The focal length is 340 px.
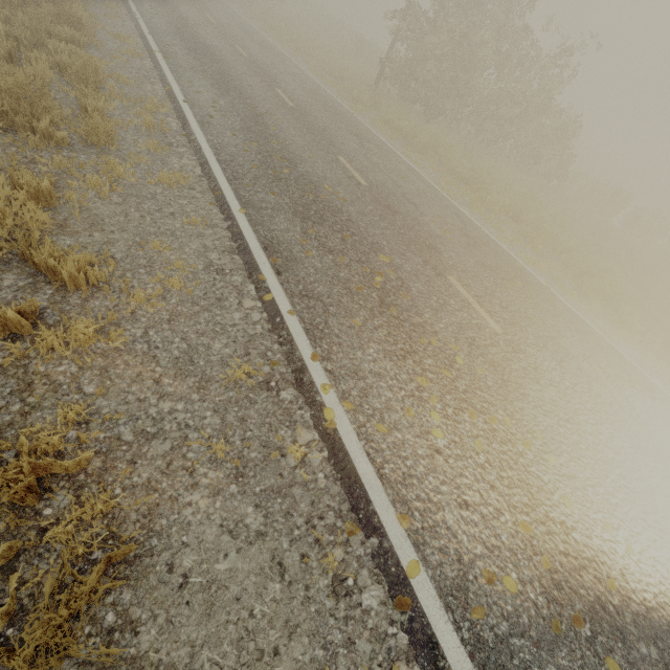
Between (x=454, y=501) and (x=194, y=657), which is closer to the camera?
(x=194, y=657)

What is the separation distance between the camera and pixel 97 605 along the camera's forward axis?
2.09 meters

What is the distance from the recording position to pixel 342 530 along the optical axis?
3.02 m

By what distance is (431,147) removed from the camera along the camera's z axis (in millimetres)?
14469

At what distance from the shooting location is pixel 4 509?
87.7 inches

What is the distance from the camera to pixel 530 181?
15.8m

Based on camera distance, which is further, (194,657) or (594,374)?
(594,374)

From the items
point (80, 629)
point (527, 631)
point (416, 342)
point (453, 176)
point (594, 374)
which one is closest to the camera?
point (80, 629)

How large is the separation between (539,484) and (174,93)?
36.3 feet

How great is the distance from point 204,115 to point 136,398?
7.70m

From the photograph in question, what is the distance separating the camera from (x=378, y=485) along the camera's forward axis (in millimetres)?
3281

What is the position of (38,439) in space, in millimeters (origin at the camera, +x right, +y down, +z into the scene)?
(-2303, 808, 2600)

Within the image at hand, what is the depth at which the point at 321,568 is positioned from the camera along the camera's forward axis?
2.79m

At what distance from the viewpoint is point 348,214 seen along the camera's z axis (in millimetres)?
6922

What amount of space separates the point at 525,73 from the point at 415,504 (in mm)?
20662

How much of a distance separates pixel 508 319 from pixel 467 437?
125 inches

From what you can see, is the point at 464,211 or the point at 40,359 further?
the point at 464,211

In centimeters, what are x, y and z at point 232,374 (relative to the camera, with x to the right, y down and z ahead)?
(-114, 44, 374)

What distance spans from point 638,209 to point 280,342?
2522 cm

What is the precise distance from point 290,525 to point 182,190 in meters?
5.59

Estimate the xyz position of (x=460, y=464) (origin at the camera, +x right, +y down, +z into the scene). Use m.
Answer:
(1.39, 1.43, 3.71)

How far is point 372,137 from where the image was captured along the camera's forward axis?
39.7ft

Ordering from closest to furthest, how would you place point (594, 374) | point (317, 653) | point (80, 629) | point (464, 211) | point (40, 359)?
point (80, 629) < point (317, 653) < point (40, 359) < point (594, 374) < point (464, 211)
